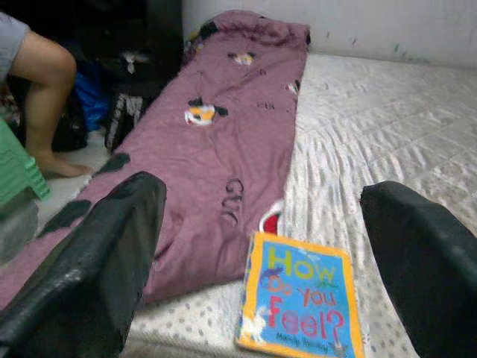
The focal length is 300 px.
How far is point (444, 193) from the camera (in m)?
0.653
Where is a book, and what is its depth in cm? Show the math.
Position in the image: (299, 303)
Edge pixels: (244, 289), (357, 307)
Apparent span = sqrt((357 - 244)^2 + (307 - 289)^2) = 114 px
Actual span ≈ 16.6 cm
Distance from the camera = focal length * actual span / apparent span = 300 * 16.6 / 114 = 43.7 cm
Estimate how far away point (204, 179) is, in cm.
62.9
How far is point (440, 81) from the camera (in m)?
1.205
